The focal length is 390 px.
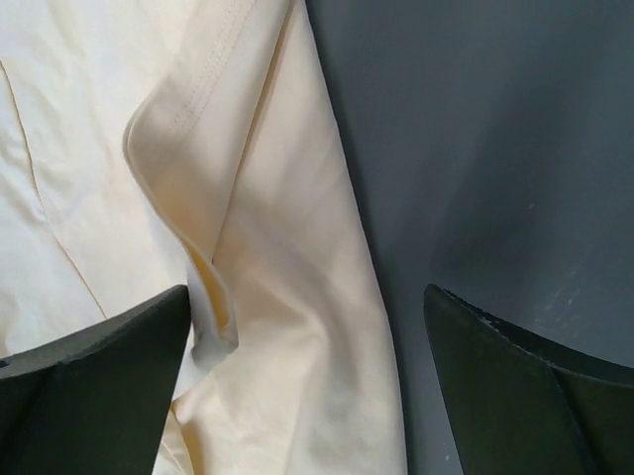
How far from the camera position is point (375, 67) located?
5.80 inches

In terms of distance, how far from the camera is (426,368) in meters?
0.167

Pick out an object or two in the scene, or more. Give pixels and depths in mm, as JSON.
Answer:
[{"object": "folded hem", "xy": [198, 158], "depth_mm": 165}]

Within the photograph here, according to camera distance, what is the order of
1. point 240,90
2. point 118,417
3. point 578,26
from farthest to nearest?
point 240,90, point 578,26, point 118,417

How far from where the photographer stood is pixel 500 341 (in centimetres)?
9.1

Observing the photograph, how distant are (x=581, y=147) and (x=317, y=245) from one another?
0.332ft

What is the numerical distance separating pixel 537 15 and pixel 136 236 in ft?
0.609

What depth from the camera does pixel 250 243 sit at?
0.555 feet

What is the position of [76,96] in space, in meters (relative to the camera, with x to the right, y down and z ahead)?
(-0.118, -0.071, 0.188)

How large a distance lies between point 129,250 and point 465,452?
0.165 m

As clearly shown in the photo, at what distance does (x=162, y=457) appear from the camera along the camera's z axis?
0.212m

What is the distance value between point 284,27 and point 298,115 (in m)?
0.034

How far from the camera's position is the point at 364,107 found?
15.2 centimetres

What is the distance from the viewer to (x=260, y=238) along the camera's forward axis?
6.58 inches

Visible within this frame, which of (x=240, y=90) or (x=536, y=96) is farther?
(x=240, y=90)

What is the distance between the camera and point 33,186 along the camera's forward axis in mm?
208

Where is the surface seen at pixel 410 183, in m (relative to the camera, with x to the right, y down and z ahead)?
(0.037, -0.023, 0.153)

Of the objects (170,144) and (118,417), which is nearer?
(118,417)
